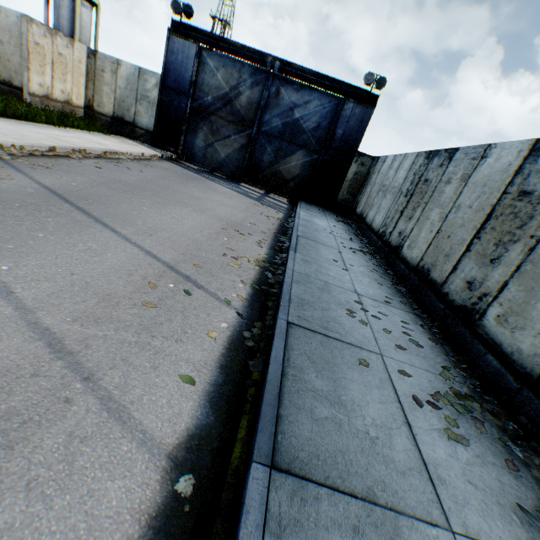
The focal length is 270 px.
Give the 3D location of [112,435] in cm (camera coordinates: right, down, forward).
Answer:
(-111, 117, 191)

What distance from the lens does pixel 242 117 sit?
48.1 ft

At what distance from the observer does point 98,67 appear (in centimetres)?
1455

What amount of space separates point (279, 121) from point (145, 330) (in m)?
14.6

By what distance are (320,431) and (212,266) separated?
325cm

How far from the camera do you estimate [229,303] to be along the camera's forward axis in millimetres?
3914

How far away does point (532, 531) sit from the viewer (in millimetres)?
2070

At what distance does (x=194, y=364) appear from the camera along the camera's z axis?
2705 mm

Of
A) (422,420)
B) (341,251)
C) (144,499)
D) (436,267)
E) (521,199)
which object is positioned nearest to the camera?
(144,499)

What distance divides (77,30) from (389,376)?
131 ft

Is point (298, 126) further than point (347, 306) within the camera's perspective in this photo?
Yes

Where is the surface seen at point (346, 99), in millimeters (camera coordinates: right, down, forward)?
(3871, -8662, 13688)

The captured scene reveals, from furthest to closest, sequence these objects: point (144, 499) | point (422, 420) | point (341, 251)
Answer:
point (341, 251) → point (422, 420) → point (144, 499)

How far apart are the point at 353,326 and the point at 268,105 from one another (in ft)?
46.2

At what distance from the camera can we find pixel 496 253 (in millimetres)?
4301

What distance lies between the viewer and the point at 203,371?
105 inches

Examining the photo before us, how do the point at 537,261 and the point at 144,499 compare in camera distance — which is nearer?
the point at 144,499

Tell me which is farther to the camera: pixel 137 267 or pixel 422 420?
pixel 137 267

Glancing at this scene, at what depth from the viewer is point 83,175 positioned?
705cm

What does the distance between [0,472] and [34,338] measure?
114cm

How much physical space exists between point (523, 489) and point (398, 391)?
118 cm

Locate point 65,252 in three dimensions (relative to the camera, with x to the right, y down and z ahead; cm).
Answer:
(-281, -24, 371)

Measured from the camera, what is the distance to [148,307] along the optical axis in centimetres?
325
